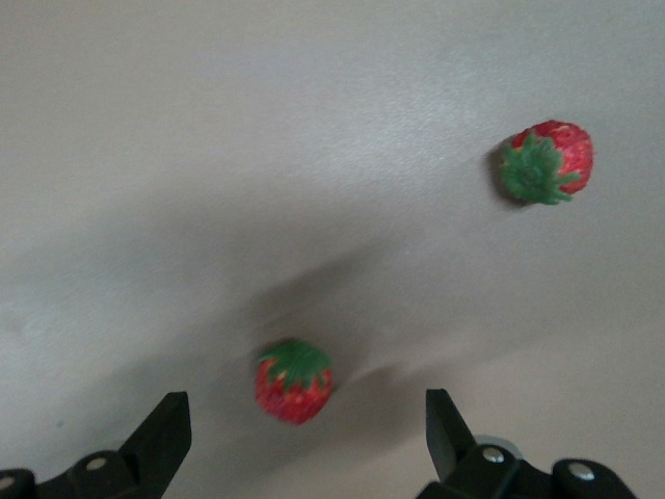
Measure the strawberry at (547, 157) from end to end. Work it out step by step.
Real size ≈ 3.0 cm
Edge pixels: (541, 202), (553, 121)
Apparent size = √((553 − 541)² + (202 − 121)²) = 82 px
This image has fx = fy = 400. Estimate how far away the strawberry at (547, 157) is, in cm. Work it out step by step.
Depth = focal length × real size ÷ apparent size = 400 × 3.0 ÷ 82 = 14.6 cm
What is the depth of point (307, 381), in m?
0.160
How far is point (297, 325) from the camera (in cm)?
17.6
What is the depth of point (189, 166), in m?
0.166
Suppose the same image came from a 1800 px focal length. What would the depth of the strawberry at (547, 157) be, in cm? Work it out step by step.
Depth = focal length × real size ÷ apparent size = 1800 × 3.0 ÷ 82 = 65.9 cm
